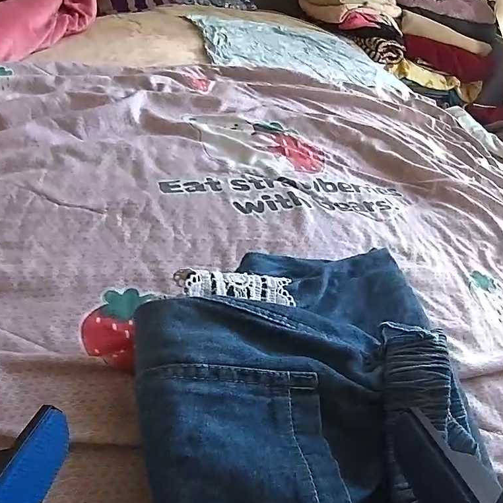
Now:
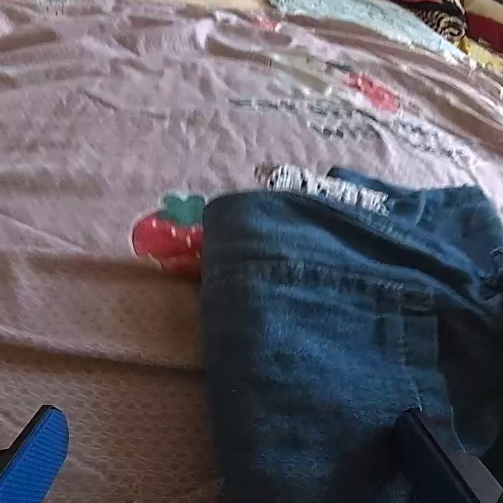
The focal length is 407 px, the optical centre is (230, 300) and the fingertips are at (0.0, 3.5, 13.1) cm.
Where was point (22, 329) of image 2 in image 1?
[4, 421]
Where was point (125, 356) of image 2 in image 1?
[83, 438]
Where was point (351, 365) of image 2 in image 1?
[247, 439]
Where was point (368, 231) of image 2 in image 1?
[265, 325]
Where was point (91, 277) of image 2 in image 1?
[51, 374]
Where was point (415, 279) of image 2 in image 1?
[302, 365]
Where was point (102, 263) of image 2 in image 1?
[58, 362]
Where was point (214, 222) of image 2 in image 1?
[140, 330]
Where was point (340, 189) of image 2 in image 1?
[246, 284]
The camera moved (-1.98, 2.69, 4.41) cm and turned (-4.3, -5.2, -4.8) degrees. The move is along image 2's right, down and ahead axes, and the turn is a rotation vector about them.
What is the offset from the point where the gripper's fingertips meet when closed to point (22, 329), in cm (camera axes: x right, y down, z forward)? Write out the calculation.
In image 1: (4, 421)
Lens distortion: too large to triangulate
Depth by eye ~ 14.5 cm
Right of the camera ~ -8.2 cm
Down from the camera ~ 1.1 cm
Offset = (right, down, depth) - fingertips = (-8.2, 1.1, 14.5) - (0.0, 3.5, 13.1) = (-8.2, -2.4, 1.4) cm
Between the fingers? no
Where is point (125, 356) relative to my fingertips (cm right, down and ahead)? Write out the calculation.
In image 1: (83, 438)
Lens distortion: too large to triangulate
Depth by eye ~ 14.7 cm
Right of the camera = (x - centre x) * depth / focal length = (125 - 230) * 14.7 / 407 = -3.8 cm
Down from the camera = (y - centre y) * depth / focal length = (356 - 300) * 14.7 / 407 = 2.0 cm
Offset = (right, down, depth) - fingertips = (-3.8, 2.0, 14.7) - (0.0, 3.5, 13.1) = (-3.8, -1.5, 1.6) cm
Between the fingers? no
